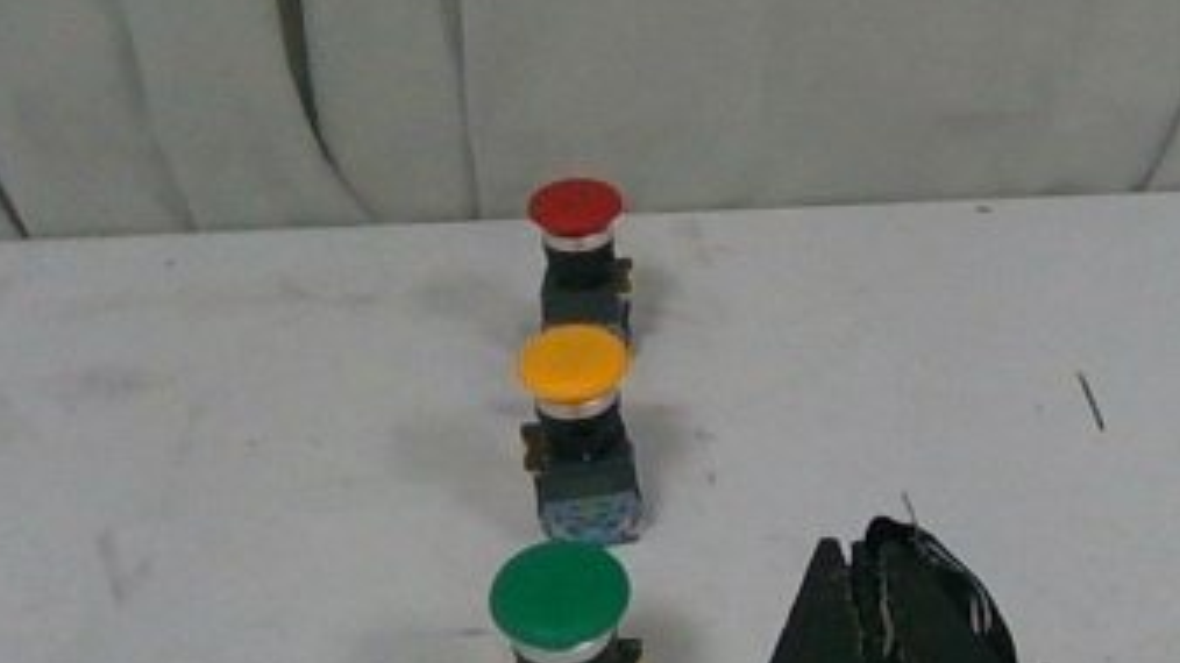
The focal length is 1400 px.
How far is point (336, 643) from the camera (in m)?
0.465
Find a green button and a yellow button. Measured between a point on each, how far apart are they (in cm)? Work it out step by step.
Green button: pixel (563, 594), depth ≈ 37.9 cm
Yellow button: pixel (577, 361), depth ≈ 46.9 cm
Offset in the image plane ≈ 5.7 cm
Depth offset = 46.9 − 37.9 = 9.0 cm
Distance = √(offset in the image plane² + depth offset²) = √(5.7² + 9.0²) = 10.7 cm
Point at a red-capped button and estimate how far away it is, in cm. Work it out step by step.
Pixel: (570, 211)
Opposite edges: (528, 209), (619, 209)
Size in the image = 619 − 528 = 91 px
Physical size ≈ 3.7 cm
Distance = focal length × physical size / size in the image = 1400 × 3.7 / 91 = 56.9 cm
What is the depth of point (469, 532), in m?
0.509
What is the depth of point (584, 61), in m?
0.628
